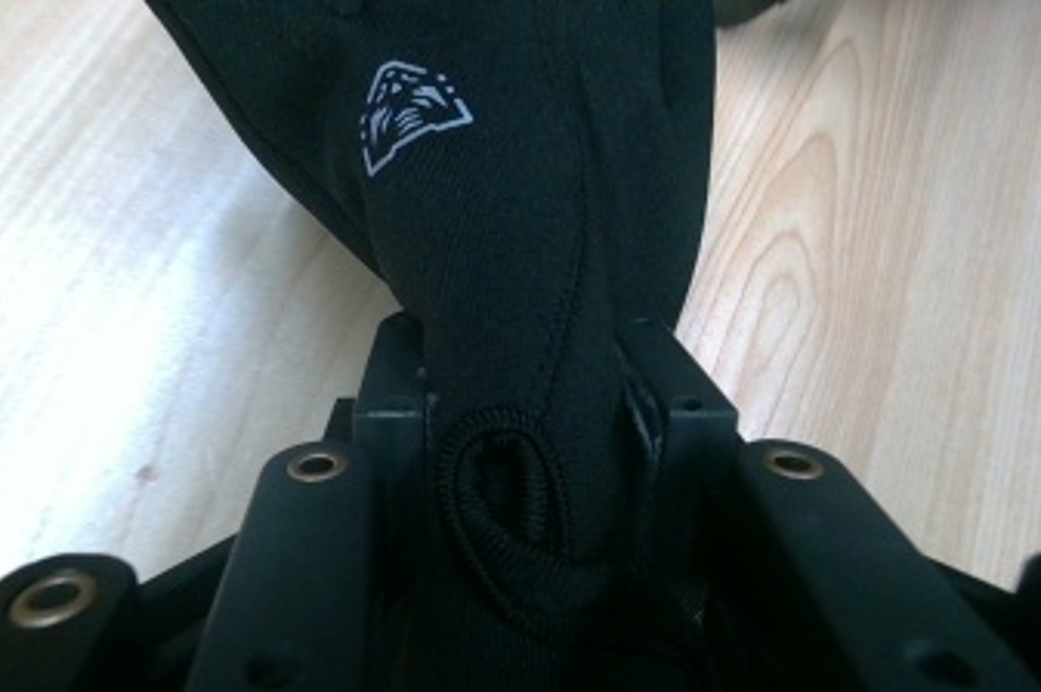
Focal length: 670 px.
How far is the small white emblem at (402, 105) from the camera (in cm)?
9.9
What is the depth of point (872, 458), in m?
0.17
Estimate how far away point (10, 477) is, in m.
0.14
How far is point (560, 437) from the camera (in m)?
0.08
